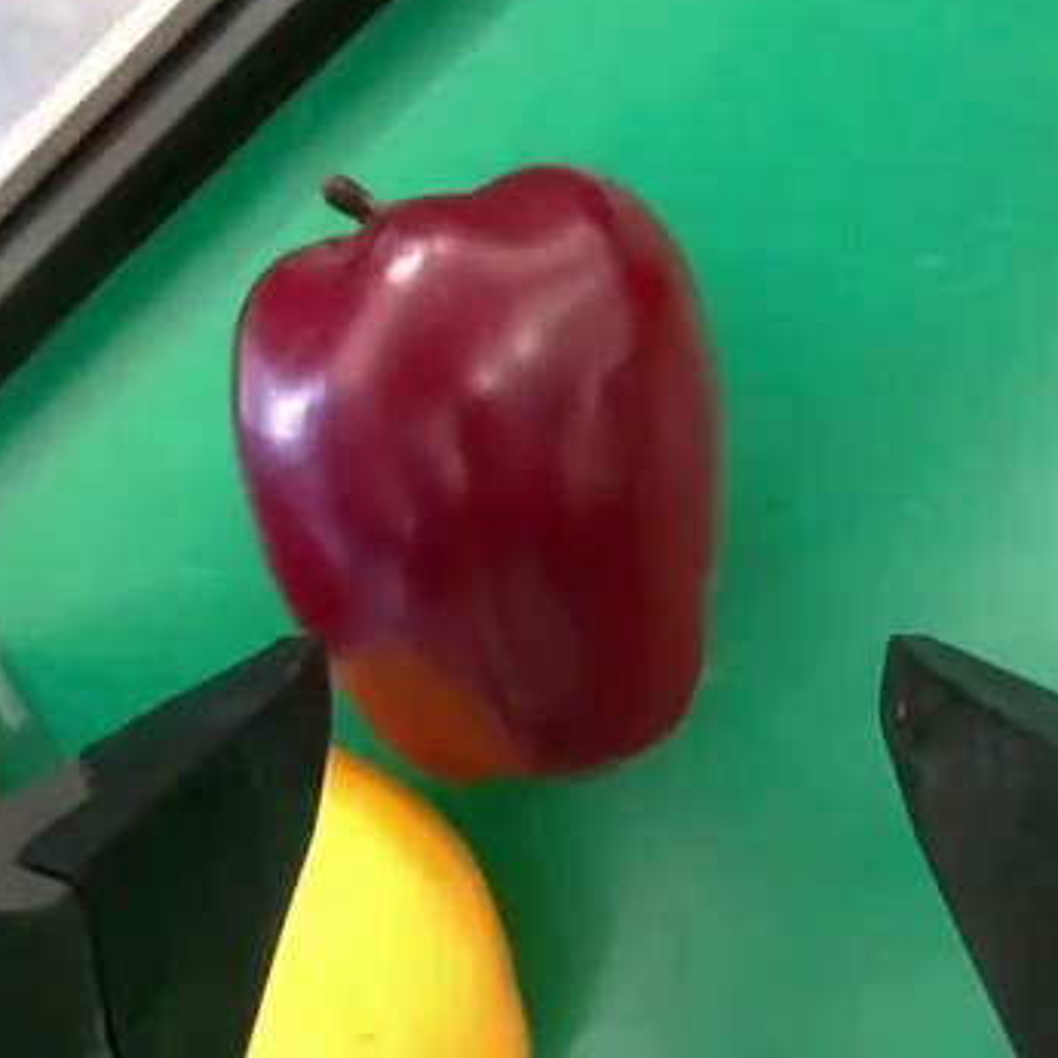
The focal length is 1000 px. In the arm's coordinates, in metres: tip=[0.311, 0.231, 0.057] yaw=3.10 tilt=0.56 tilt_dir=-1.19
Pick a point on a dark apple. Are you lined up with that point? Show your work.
Dark apple: at (483, 458)
Spot straight below the gripper: (635, 687)
Gap right in the picture ~ -0.012 m
Gap up in the picture ~ 0.025 m
Picture right, in the arm's axes = (cos(yaw), sin(yaw)) = (cos(3.10), sin(3.10)) = (-0.999, 0.042)
Picture up, in the arm's axes = (-sin(yaw), cos(yaw)) = (-0.042, -0.999)
Move = gap right * picture right + gap up * picture up = -0.012 * (-0.999, 0.042) + 0.025 * (-0.042, -0.999) = (0.011, -0.025) m
Target = tip + move = (0.311, 0.231) + (0.011, -0.025) = (0.322, 0.206) m
Distance to move = sqrt(0.011**2 + (-0.025)**2) = 0.027 m
Lined up (within 0.02 m)? 0.027 >= 0.02, so no
